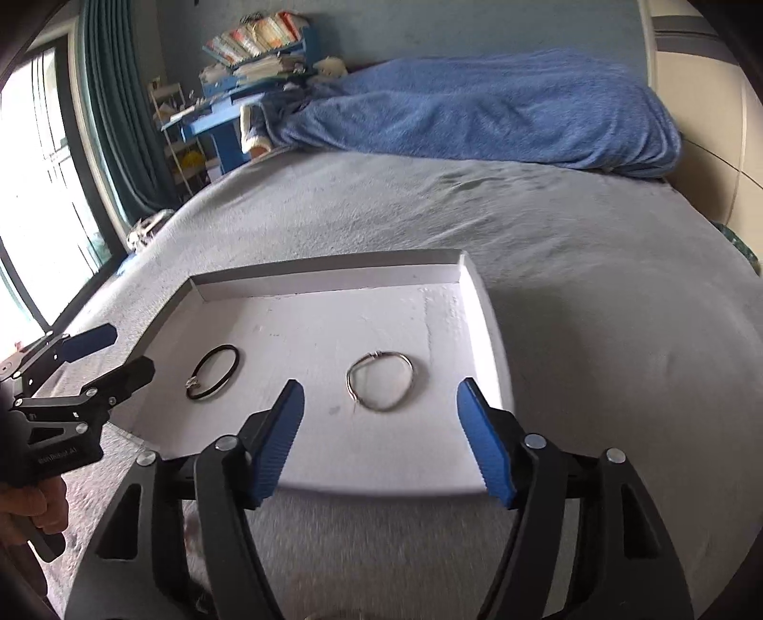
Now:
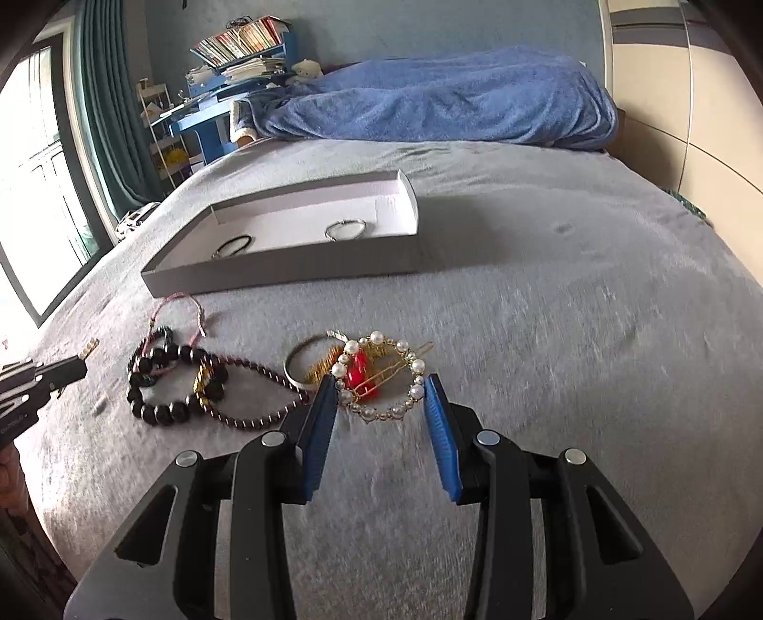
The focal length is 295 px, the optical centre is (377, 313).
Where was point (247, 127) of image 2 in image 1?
[259, 135]
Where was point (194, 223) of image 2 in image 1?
[167, 312]
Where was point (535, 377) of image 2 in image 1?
out of view
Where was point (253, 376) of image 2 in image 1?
out of view
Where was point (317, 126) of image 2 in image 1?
[340, 136]
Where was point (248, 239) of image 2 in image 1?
[235, 356]
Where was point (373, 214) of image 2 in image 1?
[423, 336]
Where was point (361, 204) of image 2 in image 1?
[403, 307]
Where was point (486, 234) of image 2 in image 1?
[589, 393]
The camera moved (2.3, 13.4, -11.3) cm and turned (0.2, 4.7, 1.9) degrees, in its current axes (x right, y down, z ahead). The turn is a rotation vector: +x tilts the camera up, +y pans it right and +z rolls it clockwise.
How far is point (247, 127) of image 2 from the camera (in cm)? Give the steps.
Same point in image 1: (259, 135)
Lens distortion: too large to triangulate
Estimated depth ≈ 85.2 cm
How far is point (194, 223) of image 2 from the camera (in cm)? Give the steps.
Same point in image 1: (167, 312)
Lens distortion: too large to triangulate
Estimated depth ≈ 34.2 cm
